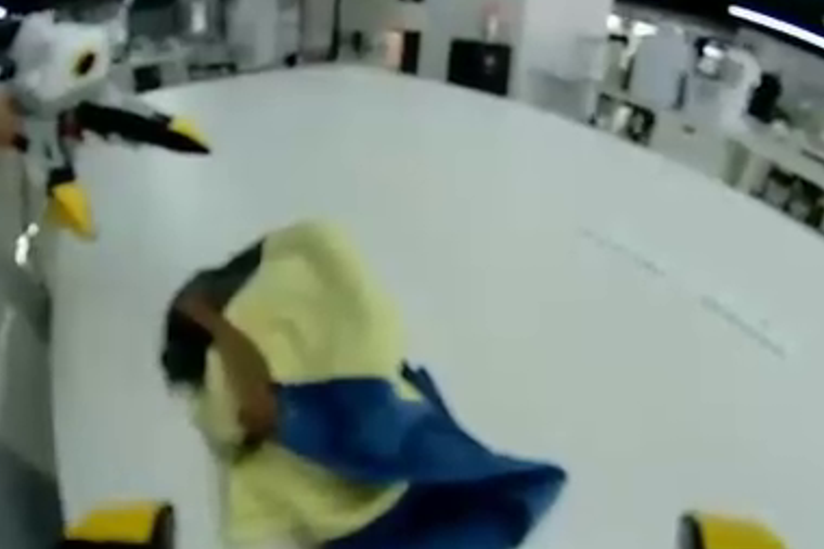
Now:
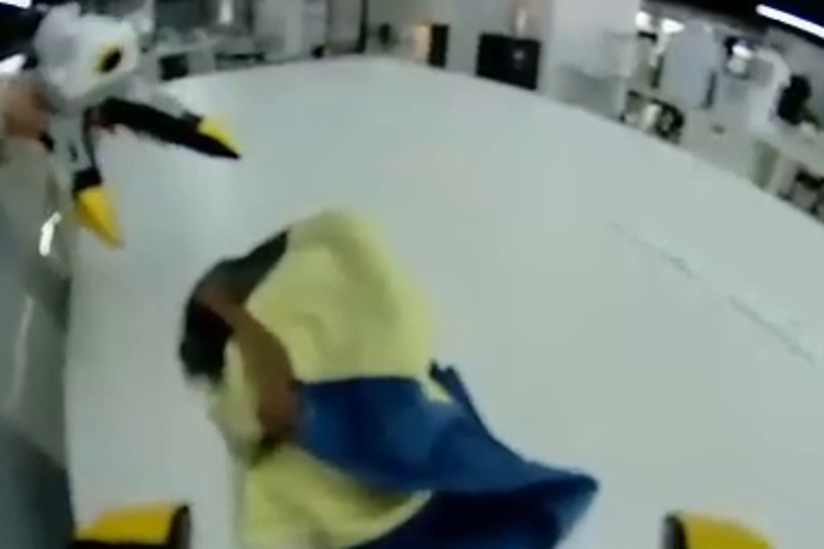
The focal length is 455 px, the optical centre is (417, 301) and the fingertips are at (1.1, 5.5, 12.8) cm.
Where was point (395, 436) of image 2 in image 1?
[368, 433]
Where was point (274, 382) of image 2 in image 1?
[253, 386]
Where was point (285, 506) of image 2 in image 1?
[268, 502]
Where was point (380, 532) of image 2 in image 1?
[360, 524]
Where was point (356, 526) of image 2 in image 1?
[337, 519]
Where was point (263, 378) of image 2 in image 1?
[243, 383]
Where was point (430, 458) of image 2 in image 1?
[401, 454]
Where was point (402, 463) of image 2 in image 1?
[376, 458]
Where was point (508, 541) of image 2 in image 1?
[480, 530]
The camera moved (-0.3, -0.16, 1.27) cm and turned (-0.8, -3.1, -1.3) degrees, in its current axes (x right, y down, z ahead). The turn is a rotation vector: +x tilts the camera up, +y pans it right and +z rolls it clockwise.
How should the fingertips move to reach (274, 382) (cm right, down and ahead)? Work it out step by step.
Same point in image 1: (253, 386)
Lens distortion: small
With the camera's turn undone = (253, 386) rotated by (0.8, 3.1, 1.3) degrees = (279, 375)
Disparity in y = 375 - 382 = -7 px, too small to triangulate
Depth ≈ 21.3 cm
Right of the camera ≈ -7.0 cm
Down from the camera ≈ 4.0 cm
From the fingertips = (right, down, depth) - fingertips = (-7.0, 4.0, 21.3) - (1.1, 5.5, 12.8) = (-8.1, -1.5, 8.5) cm
Between the fingers? no
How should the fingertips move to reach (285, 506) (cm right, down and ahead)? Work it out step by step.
Same point in image 1: (268, 502)
Lens distortion: too large to triangulate
Depth ≈ 19.0 cm
Right of the camera ≈ -6.2 cm
Down from the camera ≈ 9.5 cm
From the fingertips = (right, down, depth) - fingertips = (-6.2, 9.5, 19.0) - (1.1, 5.5, 12.8) = (-7.3, 4.0, 6.2) cm
Between the fingers? no
